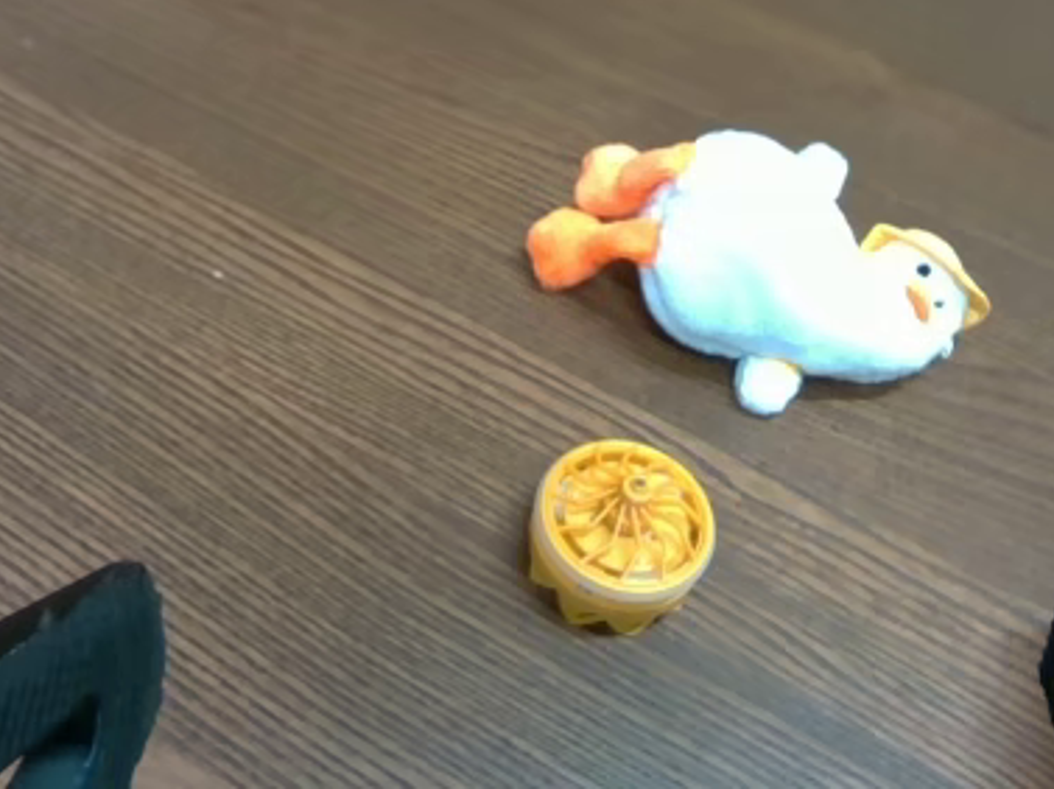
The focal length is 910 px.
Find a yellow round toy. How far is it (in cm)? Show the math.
Position in the image: (622, 510)
Edges: (531, 516), (709, 556)
Span in pixels = sqrt((709 - 531)^2 + (556 - 516)^2) = 182 px
Physical span ≈ 5.0 cm
Distance from the camera = focal length * physical span / span in pixels = 910 * 5.0 / 182 = 25.0 cm
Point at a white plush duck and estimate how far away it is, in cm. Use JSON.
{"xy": [789, 300], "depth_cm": 30.9}
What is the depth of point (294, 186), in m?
0.357
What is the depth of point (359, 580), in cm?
24.5
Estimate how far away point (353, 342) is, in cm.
30.6
